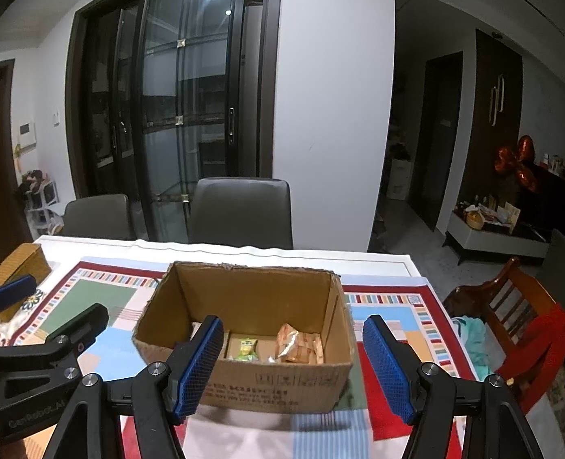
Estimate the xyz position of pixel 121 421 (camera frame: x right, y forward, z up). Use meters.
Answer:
(-0.237, 0.221, -0.265)

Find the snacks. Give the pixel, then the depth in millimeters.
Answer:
(290, 346), 324 millimeters

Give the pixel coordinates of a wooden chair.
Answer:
(520,300)

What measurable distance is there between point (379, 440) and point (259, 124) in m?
1.31

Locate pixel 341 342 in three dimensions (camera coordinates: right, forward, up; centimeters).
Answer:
(6.6, 25.5, -12.6)

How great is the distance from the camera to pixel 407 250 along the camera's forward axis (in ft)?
6.81

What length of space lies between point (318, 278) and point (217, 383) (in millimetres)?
185

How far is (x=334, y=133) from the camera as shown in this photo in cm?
118.8

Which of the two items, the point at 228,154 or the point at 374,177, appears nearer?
the point at 374,177

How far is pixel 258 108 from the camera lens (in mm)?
1216

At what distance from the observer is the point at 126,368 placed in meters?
0.31

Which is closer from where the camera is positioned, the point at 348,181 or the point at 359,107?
the point at 359,107

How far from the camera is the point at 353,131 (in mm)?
1173

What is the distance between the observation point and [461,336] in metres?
0.53

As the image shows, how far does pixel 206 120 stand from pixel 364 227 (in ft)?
3.66

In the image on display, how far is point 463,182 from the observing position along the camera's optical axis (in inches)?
74.12

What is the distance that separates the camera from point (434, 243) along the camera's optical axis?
220.8 cm

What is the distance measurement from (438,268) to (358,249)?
0.95 meters

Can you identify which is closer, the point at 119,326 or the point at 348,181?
the point at 119,326
